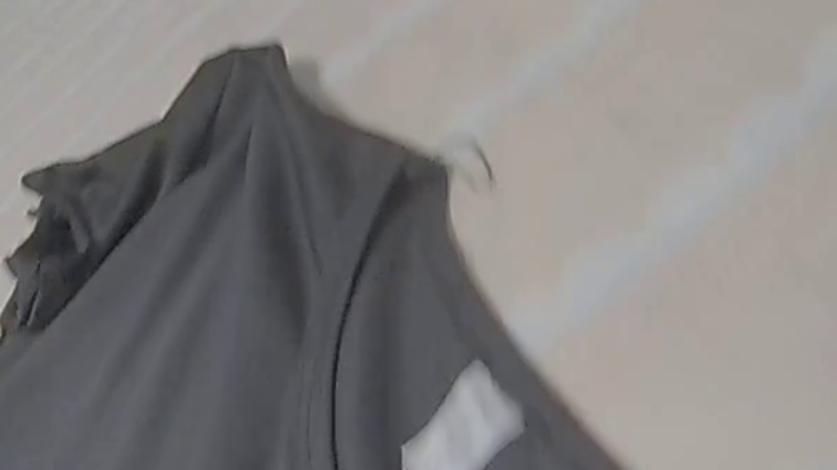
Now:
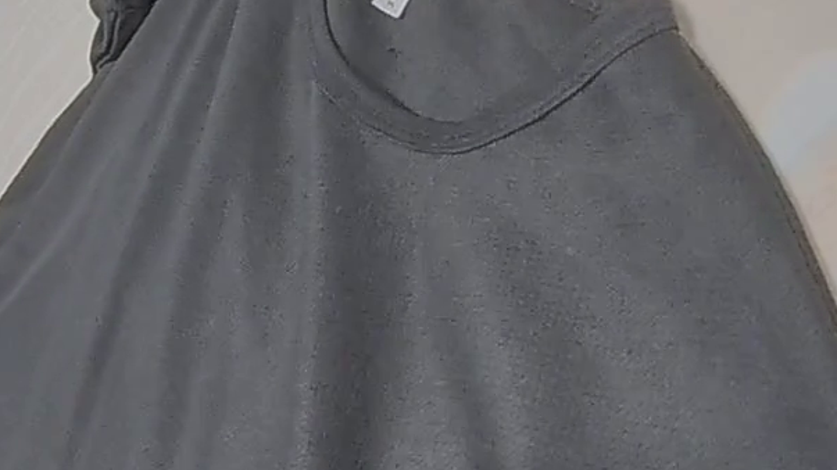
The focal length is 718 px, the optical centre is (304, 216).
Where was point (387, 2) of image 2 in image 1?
out of view
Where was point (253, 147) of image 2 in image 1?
out of view
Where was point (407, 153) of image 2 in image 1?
out of view
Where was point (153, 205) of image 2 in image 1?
out of view
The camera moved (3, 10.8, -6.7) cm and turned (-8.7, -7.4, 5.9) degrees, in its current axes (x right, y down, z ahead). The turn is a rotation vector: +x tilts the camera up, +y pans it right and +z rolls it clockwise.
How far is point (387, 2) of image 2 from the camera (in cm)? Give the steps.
Match in image 1: out of view, so can't triangulate
Depth ~ 24.2 cm
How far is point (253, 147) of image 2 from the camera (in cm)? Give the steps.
Match in image 1: out of view, so can't triangulate
Depth ~ 26.6 cm
